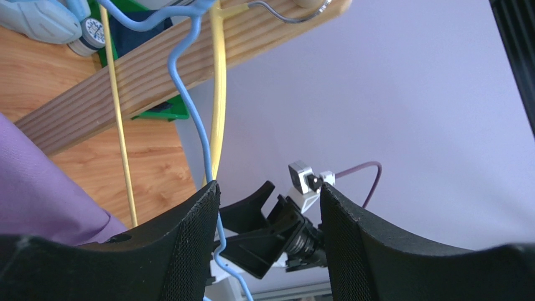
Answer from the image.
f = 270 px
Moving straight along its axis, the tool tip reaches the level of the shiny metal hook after 10.3 centimeters.
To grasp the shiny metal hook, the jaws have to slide right.
